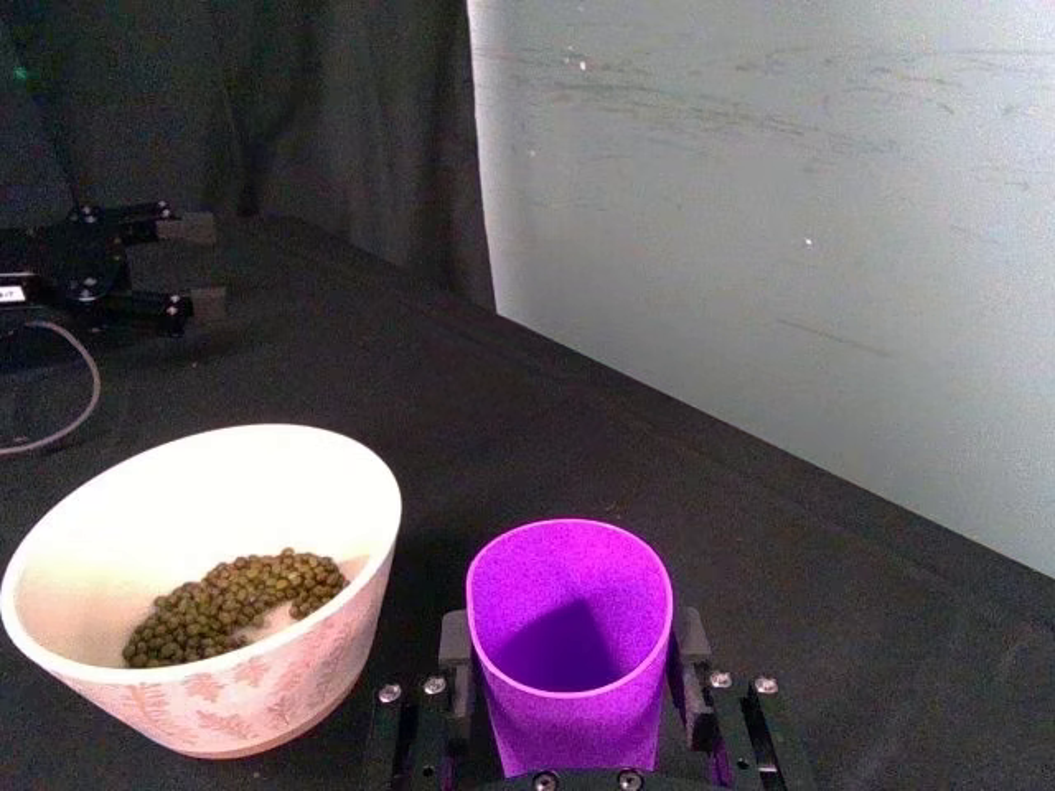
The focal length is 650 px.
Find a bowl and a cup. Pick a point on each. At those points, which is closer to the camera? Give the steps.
Bowl: pixel (210, 498), depth ≈ 29.0 cm
Cup: pixel (569, 597), depth ≈ 17.3 cm
Compare the depths: 17.3 < 29.0
Closer: cup
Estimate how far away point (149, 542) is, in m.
0.28
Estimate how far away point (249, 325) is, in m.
0.56
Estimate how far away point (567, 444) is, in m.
0.42
